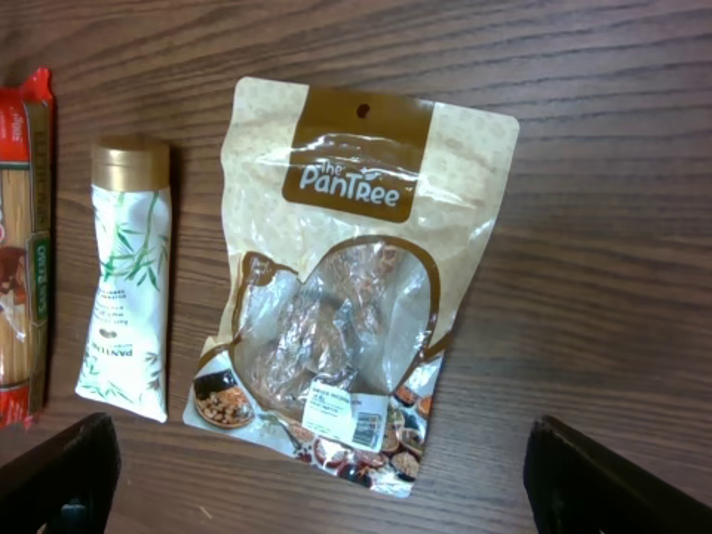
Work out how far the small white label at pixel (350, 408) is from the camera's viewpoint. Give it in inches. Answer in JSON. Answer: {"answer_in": 11.1}
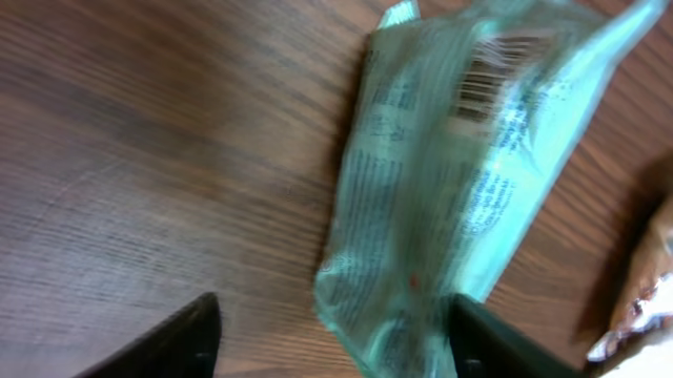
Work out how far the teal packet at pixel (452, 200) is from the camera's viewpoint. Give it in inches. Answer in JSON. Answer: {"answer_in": 3.5}
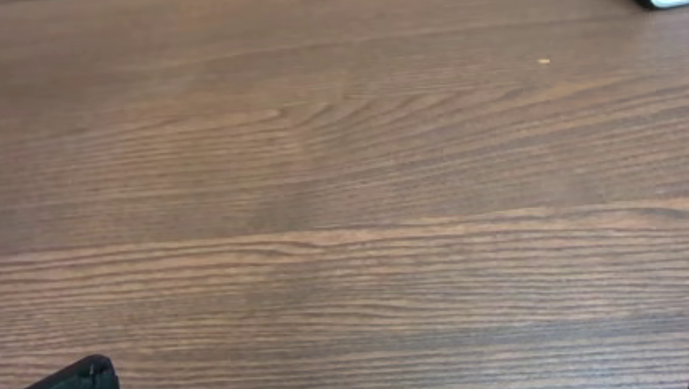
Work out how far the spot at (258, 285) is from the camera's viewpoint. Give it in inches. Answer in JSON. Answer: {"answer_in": 11.4}
